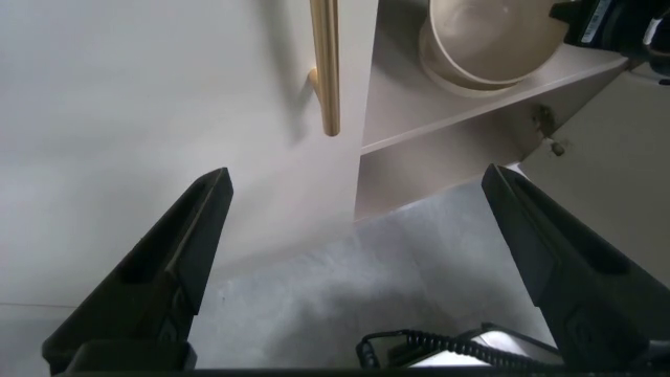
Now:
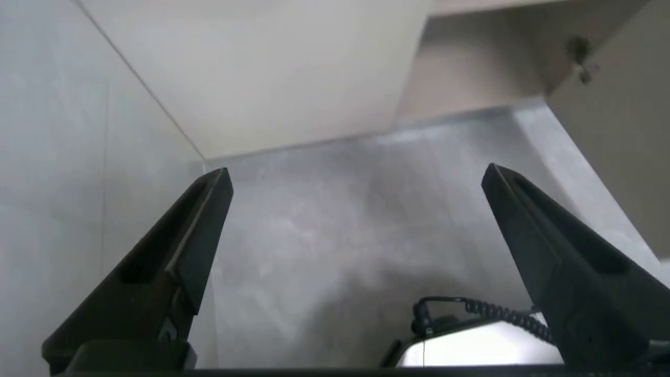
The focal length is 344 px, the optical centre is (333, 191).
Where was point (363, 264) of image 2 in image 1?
out of view
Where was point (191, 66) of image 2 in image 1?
[70, 283]
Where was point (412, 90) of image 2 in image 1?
[369, 184]
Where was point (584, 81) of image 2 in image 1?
[558, 153]
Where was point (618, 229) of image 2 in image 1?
hidden
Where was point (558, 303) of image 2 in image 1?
on the gripper
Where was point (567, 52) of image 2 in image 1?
[534, 123]
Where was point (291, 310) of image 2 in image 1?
out of view
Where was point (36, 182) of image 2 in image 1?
out of view
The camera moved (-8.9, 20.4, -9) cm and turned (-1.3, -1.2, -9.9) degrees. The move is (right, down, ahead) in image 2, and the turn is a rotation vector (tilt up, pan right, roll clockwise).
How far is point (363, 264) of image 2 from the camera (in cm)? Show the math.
Match in image 1: out of view, so can't triangulate
Estimated depth ≈ 73.8 cm
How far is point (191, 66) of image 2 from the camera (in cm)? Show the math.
Match in image 1: (70, 283)
Lens distortion: small
Corrected for the turn = (70, 283) rotated by (1.3, 1.2, 9.9) degrees = (71, 228)
Disparity in y = 228 − 66 = 162 px
Pixels from centre = 228 − 191 = 37 px
Depth = (focal length × move down − pixels from centre × move ahead) ÷ disparity = (344 × 20.4 − 37 × (-9)) ÷ 162 = (7017.6 − (-333)) ÷ 162 = 7350.6 ÷ 162 = 45.4 cm
